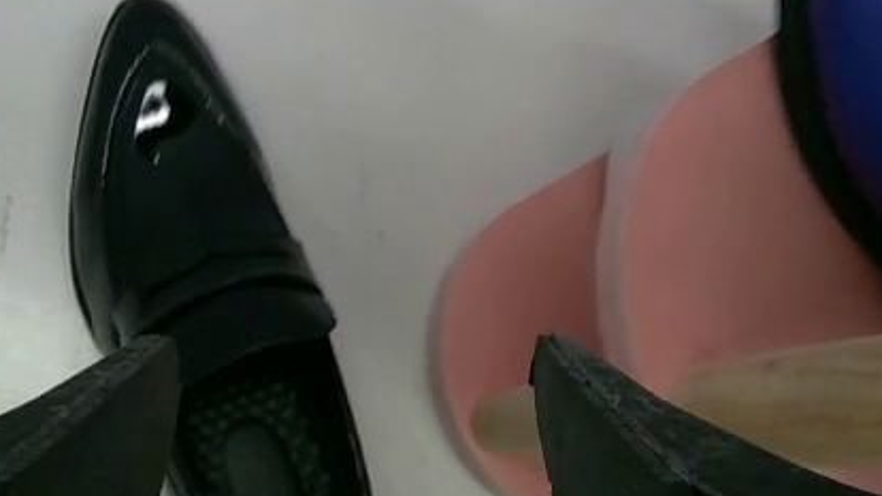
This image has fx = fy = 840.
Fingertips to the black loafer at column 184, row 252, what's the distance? 0.205 meters
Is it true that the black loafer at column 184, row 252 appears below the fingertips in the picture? no
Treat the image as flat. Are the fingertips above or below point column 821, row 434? above
